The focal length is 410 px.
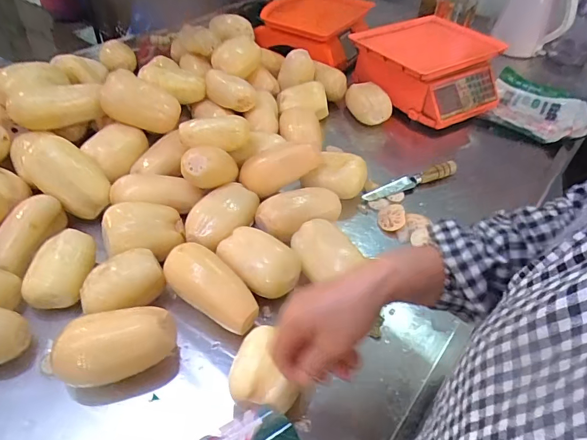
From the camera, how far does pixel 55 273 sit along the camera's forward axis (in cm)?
51.8

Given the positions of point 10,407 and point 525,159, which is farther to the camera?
point 525,159

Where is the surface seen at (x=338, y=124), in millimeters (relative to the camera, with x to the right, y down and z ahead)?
(103, -220, 946)

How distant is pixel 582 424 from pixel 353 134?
853 mm

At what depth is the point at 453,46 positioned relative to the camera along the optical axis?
1084 millimetres

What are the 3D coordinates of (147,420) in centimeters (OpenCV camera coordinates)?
(-16.1, 22.0, 45.4)

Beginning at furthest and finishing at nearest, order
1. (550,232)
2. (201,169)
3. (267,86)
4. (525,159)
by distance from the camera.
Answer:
1. (267,86)
2. (525,159)
3. (201,169)
4. (550,232)

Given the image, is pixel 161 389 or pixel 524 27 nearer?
pixel 161 389

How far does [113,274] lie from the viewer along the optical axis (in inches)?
20.22

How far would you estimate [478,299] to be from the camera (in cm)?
33.4

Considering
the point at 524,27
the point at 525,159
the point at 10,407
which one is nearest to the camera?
the point at 10,407

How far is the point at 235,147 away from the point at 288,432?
507 mm

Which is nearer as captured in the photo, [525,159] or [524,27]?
[525,159]

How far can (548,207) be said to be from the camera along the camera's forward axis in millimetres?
360

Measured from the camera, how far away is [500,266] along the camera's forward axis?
33.3 cm

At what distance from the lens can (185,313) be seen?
565 mm

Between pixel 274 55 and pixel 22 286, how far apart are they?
2.274ft

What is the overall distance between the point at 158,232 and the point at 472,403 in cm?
47.6

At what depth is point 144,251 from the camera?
21.58 inches

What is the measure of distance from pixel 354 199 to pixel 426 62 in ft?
1.873

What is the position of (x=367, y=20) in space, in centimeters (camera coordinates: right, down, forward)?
(25.5, -68.6, 141.6)

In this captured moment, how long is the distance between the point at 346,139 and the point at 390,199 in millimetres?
255

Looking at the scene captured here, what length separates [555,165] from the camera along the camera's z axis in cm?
84.6
